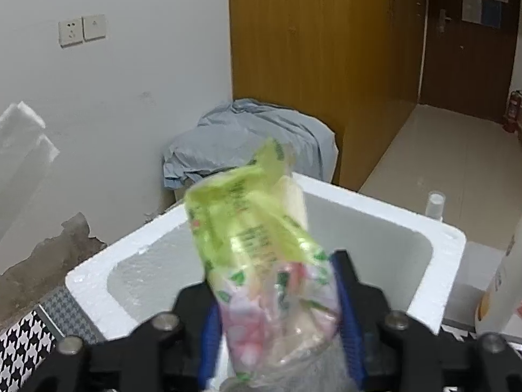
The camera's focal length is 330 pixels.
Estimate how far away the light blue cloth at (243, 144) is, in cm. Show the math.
True size ≈ 71.5 cm
Endpoints: (162, 154), (335, 134)
Size in pixels = √((335 − 162)² + (154 − 134)²) = 174 px
Depth = focal length × true size / size in pixels = 330 × 71.5 / 174 = 135.6 cm
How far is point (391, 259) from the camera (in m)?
0.198
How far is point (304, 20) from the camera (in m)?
1.255
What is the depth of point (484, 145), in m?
2.539
